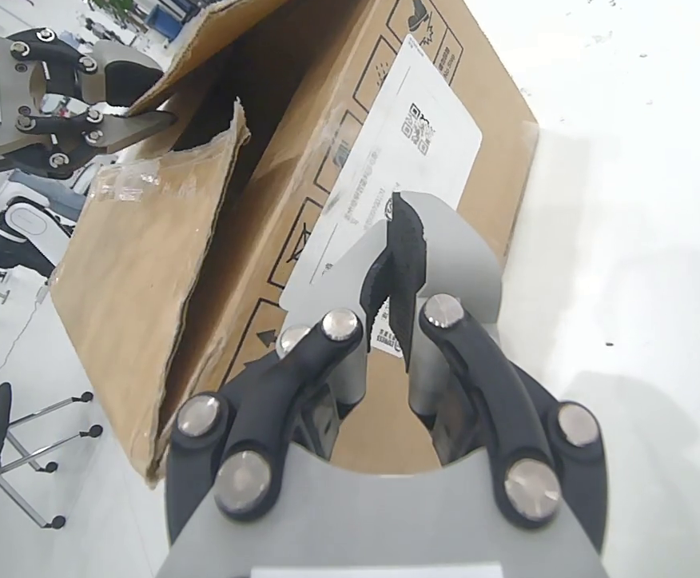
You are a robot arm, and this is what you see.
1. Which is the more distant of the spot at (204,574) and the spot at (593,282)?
The spot at (593,282).
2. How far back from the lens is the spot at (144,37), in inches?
Approximately 193.9 inches.
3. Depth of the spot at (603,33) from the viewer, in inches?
Approximately 8.8 inches.
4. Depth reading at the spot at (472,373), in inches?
Approximately 3.0 inches.
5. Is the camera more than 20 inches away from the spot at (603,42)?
Nope.
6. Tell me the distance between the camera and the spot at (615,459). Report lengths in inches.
Approximately 6.6 inches.
